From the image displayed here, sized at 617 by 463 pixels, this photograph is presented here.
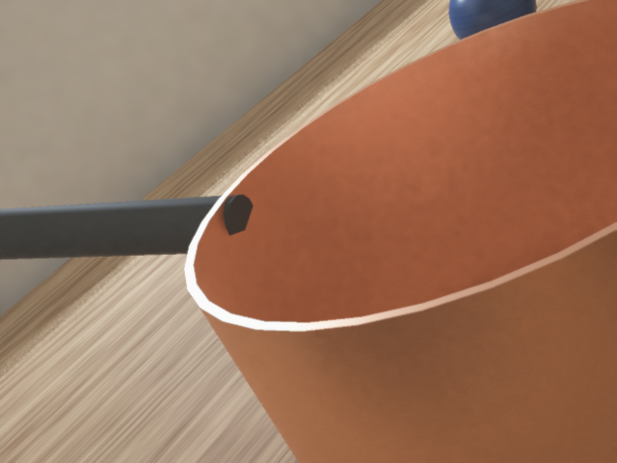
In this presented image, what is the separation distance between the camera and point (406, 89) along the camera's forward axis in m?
0.414

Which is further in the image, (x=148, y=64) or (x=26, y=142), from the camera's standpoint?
(x=148, y=64)

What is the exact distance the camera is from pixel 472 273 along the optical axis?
44.5cm

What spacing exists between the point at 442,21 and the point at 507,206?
0.483 meters

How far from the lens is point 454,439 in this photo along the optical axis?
0.258m

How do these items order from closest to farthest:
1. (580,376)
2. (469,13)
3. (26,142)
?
(580,376) < (469,13) < (26,142)

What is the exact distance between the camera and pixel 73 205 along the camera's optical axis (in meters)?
0.409

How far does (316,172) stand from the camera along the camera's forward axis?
40.8 cm

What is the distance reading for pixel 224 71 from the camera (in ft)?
3.061

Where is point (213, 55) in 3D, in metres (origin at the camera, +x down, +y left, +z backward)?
(-0.162, 0.087, -0.925)

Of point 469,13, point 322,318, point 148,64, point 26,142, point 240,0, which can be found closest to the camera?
point 322,318

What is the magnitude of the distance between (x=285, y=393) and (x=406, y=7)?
761 mm

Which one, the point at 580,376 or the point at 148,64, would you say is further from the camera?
the point at 148,64

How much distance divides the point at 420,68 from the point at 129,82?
19.43 inches

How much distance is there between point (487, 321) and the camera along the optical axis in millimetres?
237

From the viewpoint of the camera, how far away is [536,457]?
0.838 feet

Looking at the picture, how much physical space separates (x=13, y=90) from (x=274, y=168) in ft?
1.484

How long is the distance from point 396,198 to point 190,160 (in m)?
0.469

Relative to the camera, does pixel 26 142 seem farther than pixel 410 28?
No

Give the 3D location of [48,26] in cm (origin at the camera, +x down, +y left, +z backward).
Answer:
(-16.4, 20.9, -80.7)

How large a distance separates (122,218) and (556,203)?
0.601 ft

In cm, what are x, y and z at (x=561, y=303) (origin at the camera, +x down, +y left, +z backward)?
(1.7, -5.9, -23.4)

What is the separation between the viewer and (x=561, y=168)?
0.422m
